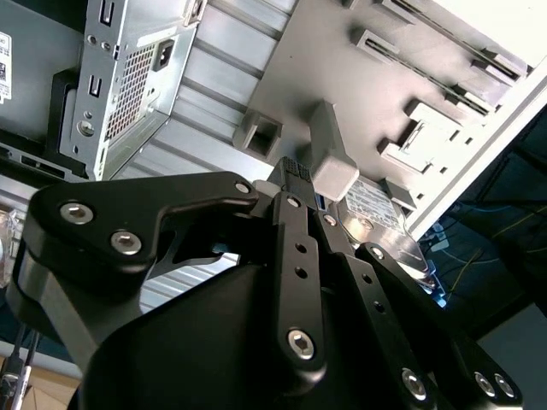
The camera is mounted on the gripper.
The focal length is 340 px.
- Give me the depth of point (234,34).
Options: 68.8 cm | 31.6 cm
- 31.6 cm
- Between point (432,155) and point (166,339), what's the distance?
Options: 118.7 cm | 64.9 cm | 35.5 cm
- 35.5 cm
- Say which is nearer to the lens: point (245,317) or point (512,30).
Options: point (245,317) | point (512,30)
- point (245,317)
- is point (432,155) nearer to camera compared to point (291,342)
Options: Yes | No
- No
